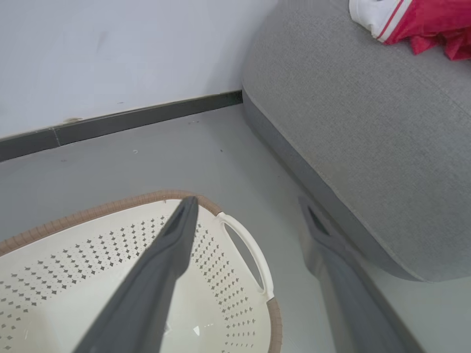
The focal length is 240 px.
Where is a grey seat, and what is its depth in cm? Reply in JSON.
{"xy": [404, 147], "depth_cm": 32.6}
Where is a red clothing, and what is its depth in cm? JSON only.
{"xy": [467, 26], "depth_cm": 26.9}
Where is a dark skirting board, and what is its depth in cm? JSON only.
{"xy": [133, 119], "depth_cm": 49.6}
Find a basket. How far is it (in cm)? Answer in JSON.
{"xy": [84, 264], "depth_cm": 29.9}
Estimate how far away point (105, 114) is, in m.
0.452
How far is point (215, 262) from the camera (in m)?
0.333
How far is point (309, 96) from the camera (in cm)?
40.3
